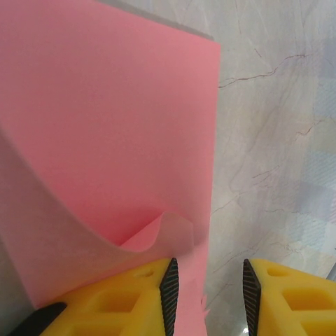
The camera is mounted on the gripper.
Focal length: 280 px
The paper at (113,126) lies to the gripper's left.
